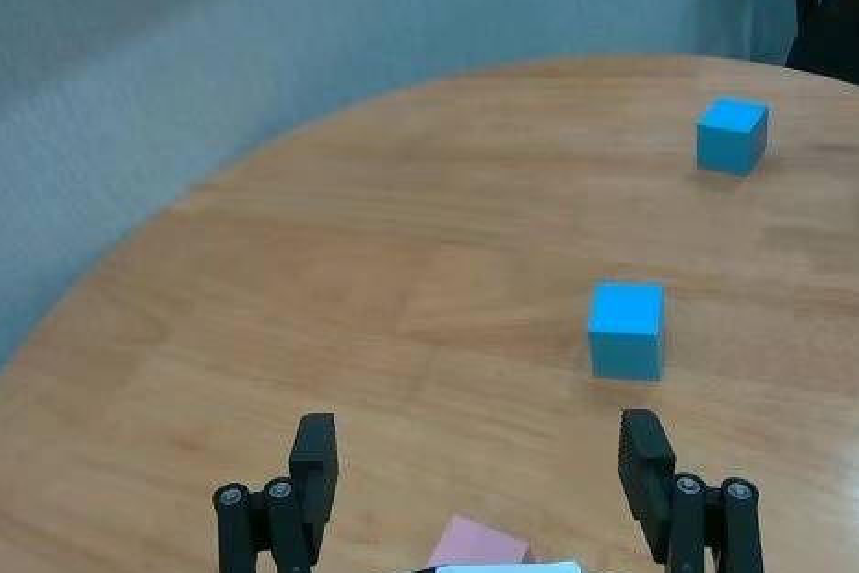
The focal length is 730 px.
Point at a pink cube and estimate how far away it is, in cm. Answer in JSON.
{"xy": [478, 540], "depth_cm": 24.9}
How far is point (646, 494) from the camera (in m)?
0.150
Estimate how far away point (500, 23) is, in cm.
79.5
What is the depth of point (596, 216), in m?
0.418
